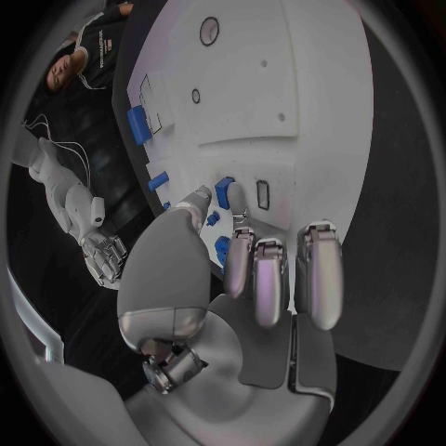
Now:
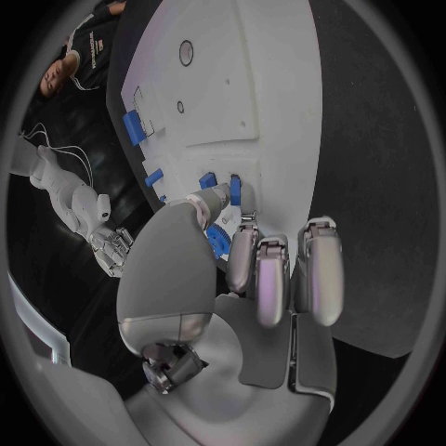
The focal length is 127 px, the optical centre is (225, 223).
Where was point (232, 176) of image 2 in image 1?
[259, 182]
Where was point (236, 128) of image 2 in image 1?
[271, 122]
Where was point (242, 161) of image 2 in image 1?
[274, 164]
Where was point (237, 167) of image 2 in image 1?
[266, 172]
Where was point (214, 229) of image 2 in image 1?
[224, 244]
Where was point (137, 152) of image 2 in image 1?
[141, 153]
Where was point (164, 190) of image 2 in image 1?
[169, 197]
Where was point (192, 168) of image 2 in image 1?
[205, 171]
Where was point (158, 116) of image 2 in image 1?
[167, 110]
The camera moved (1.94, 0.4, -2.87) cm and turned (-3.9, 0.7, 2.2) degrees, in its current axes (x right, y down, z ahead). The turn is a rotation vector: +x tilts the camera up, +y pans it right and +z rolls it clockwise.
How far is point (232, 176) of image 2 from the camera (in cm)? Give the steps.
Match in image 1: (259, 182)
Lens distortion: too large to triangulate
Depth by eye ~ 13.4 cm
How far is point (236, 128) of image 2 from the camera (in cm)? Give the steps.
Match in image 1: (271, 122)
Lens distortion: too large to triangulate
Depth by eye ~ 10.0 cm
